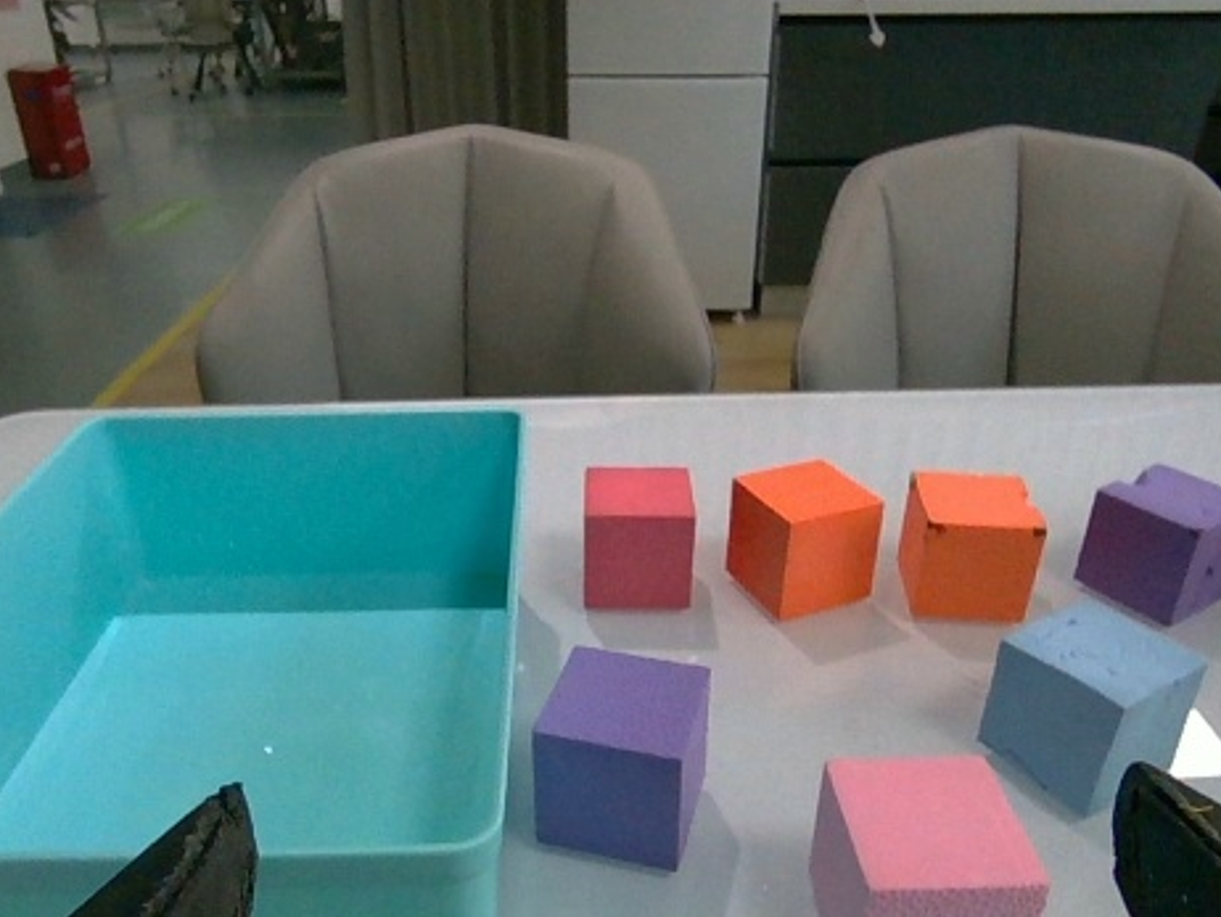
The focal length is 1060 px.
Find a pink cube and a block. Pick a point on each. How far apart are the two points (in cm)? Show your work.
Pink cube: pixel (640, 511), depth ≈ 55.6 cm
Block: pixel (926, 870), depth ≈ 33.7 cm
Gap across the image ≈ 14.5 cm
Depth gap = 55.6 − 33.7 = 21.9 cm
Distance = √(gap across the image² + depth gap²) = √(14.5² + 21.9²) = 26.3 cm
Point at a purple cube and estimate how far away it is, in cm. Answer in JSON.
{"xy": [1169, 532], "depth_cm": 54.1}
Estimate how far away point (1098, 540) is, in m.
0.579
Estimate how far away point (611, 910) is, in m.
0.406
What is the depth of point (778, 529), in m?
0.549
